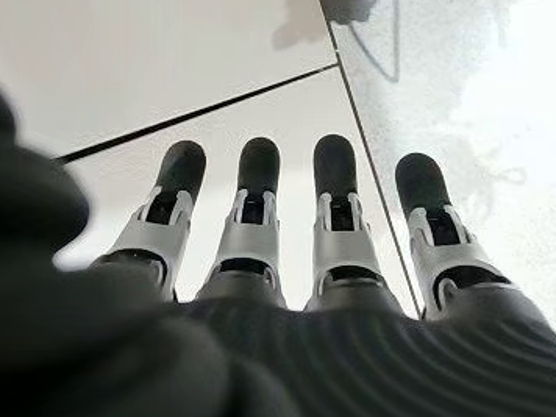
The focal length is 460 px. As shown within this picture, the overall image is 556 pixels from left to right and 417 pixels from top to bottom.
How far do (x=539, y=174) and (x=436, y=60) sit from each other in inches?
6.99

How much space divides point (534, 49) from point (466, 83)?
0.08 metres

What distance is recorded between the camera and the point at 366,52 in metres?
0.58

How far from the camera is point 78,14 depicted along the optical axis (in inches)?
7.45

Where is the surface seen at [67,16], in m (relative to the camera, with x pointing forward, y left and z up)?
(0.184, 0.088, 0.080)

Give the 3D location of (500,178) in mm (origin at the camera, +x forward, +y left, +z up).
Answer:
(569, -266, 37)

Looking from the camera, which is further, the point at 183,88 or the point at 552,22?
the point at 552,22

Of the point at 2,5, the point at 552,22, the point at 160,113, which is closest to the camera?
the point at 2,5

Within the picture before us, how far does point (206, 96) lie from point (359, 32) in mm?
377

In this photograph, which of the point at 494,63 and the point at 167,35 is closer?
the point at 167,35

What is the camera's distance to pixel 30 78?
0.16 m

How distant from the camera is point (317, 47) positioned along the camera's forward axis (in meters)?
0.45

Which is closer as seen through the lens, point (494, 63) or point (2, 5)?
point (2, 5)

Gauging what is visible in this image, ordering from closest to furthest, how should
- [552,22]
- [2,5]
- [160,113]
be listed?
[2,5]
[160,113]
[552,22]

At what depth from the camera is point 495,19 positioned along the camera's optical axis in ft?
1.69

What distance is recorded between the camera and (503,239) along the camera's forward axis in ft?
1.94

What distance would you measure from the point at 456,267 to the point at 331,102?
1.257 ft

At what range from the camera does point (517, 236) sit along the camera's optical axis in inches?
23.00

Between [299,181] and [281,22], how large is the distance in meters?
0.14

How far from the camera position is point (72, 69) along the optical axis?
183 mm

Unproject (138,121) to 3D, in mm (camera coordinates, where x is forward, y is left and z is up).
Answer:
(212, 66, 41)

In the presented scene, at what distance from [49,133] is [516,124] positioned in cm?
52.4

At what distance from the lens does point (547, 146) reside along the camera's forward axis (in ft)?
1.75
